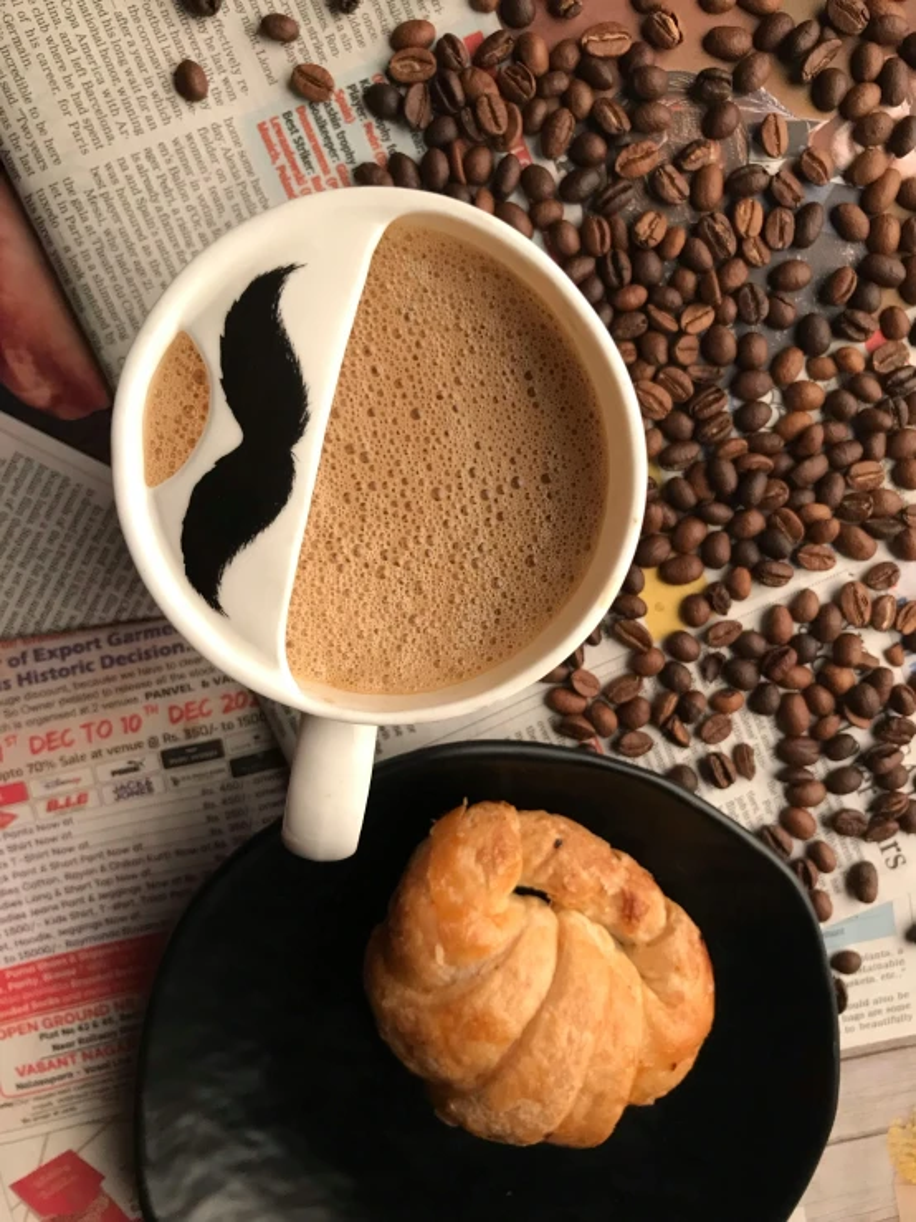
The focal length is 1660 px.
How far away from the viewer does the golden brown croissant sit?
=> 334 millimetres
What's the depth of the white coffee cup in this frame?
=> 286 millimetres
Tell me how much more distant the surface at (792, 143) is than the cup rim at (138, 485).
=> 100 millimetres
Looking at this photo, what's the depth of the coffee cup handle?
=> 297 millimetres
